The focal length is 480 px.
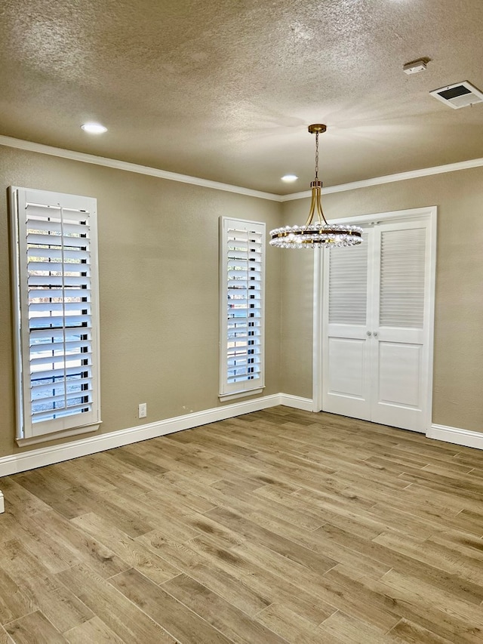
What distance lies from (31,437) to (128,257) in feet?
5.73

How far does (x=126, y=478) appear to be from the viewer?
3.67 m

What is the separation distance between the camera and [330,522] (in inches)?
118

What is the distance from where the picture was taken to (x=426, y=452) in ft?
14.0

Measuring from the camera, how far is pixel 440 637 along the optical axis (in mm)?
1986

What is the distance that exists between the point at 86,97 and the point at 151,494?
2.62 meters

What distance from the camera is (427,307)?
15.4 ft

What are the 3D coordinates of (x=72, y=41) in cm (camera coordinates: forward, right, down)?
(221, -78, -129)

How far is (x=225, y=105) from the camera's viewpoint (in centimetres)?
296

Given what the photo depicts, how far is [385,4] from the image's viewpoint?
6.31 feet

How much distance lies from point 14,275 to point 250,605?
112 inches

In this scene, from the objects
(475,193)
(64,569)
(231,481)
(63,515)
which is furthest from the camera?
(475,193)

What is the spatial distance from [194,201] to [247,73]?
247 centimetres

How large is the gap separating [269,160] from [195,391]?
7.95 ft

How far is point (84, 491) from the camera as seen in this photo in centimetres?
342

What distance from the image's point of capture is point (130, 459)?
13.4 ft

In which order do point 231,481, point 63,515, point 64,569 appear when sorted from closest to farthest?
point 64,569 < point 63,515 < point 231,481

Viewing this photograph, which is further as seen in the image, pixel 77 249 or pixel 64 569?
pixel 77 249

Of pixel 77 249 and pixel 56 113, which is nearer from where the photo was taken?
pixel 56 113

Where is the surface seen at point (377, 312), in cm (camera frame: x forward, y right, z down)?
(511, 145, -10)

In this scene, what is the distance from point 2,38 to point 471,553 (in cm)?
350

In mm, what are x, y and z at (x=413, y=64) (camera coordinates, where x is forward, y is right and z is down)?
(2410, 869, -1296)

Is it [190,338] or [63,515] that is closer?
[63,515]
